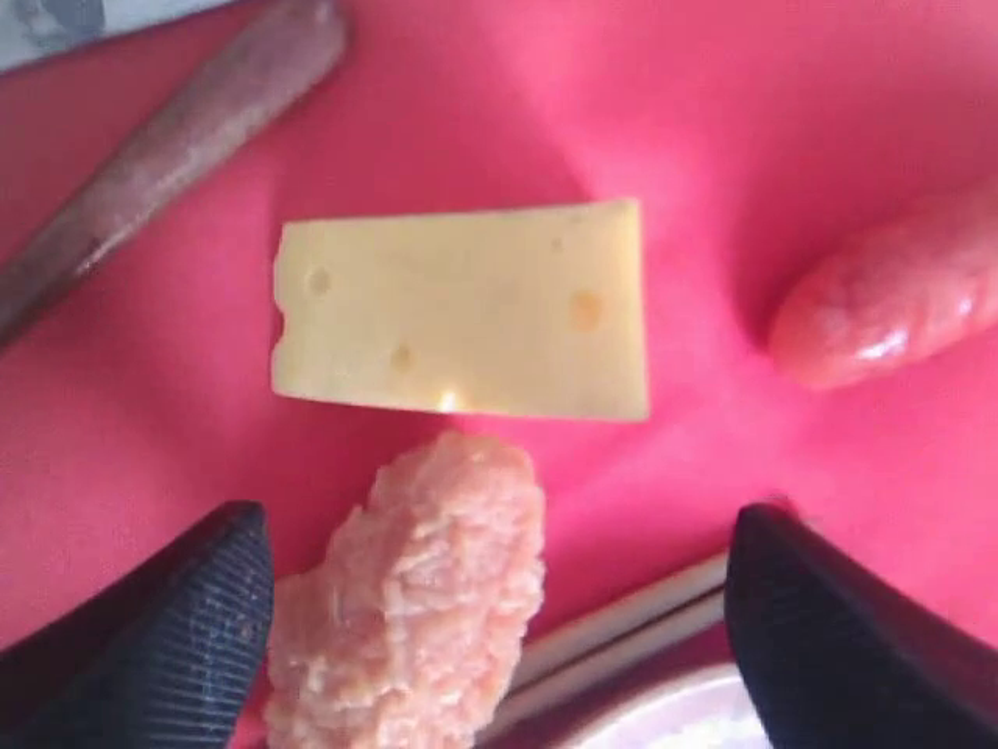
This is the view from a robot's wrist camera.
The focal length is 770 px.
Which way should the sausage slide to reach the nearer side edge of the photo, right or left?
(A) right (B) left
(A)
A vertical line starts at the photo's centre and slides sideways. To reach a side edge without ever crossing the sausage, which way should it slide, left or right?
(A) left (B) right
(A)
